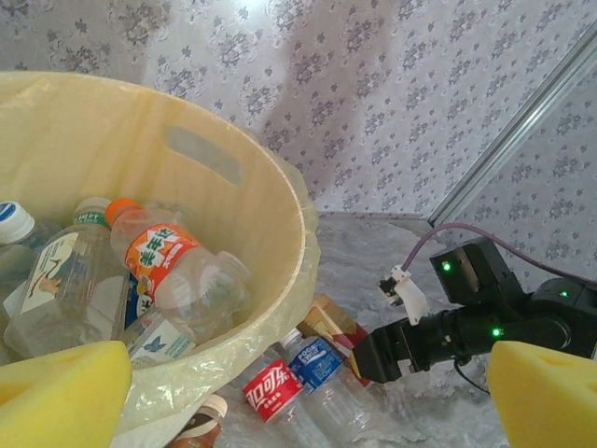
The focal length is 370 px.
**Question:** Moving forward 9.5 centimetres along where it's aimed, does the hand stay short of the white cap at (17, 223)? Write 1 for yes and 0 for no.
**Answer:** 1

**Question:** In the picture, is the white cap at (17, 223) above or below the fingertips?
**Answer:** above

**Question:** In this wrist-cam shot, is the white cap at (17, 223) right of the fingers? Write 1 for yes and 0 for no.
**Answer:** 0

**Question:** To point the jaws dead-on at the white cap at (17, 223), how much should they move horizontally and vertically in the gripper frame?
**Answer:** left by 24.1 centimetres, down by 5.7 centimetres

